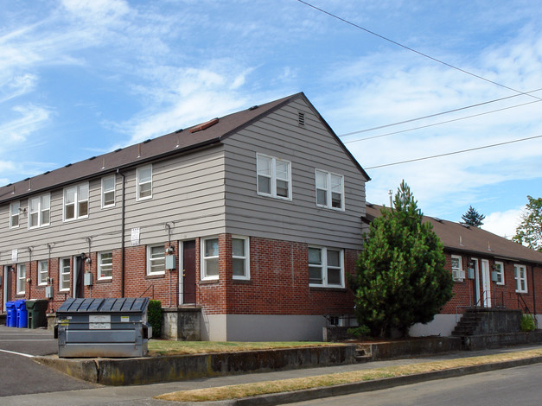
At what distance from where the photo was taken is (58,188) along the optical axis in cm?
2751

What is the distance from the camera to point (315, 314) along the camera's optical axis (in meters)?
23.2

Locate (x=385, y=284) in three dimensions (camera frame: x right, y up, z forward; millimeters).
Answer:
(3668, -2665, 21979)

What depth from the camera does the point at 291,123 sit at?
24043mm

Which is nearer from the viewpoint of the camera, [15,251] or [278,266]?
[278,266]

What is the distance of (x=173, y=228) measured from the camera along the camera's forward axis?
72.2 feet

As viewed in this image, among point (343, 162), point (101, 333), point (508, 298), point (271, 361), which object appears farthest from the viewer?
point (508, 298)

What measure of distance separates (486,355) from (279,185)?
8.94 metres

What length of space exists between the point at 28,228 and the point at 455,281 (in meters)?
19.1

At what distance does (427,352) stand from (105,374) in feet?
43.5

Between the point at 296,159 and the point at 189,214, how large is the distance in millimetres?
4608

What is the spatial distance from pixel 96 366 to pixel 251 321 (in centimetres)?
825

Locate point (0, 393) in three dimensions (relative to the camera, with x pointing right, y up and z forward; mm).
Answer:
(-4817, -3399, 11264)

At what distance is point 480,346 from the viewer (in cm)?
2643

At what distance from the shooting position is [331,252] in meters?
24.9

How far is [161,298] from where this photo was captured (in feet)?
71.9

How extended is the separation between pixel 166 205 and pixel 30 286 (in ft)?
31.8

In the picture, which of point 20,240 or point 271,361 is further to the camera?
point 20,240

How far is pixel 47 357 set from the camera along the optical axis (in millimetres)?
13935

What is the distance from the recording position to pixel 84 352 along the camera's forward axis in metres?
13.4

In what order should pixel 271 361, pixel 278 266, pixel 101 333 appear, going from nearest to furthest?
pixel 101 333 → pixel 271 361 → pixel 278 266

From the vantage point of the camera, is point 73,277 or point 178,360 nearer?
point 178,360

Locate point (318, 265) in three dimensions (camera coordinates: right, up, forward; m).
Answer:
(1.68, -2.26, 24.08)
